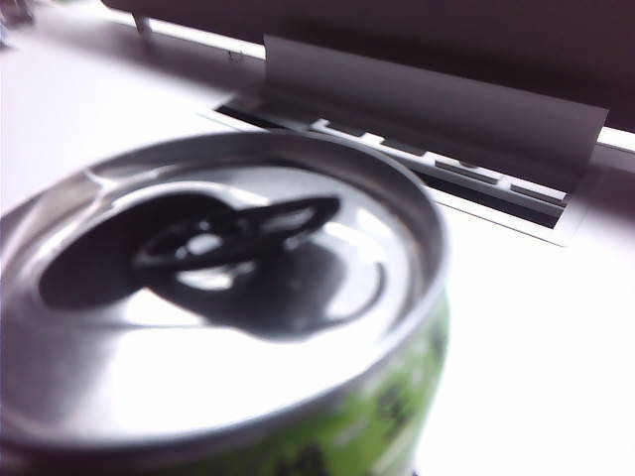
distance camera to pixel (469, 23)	397 mm
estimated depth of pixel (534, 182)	373 mm
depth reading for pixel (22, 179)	427 mm
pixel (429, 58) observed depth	441 mm
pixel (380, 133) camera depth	447 mm
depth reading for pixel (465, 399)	239 mm
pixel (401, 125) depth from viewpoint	455 mm
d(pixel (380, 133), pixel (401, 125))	26 mm
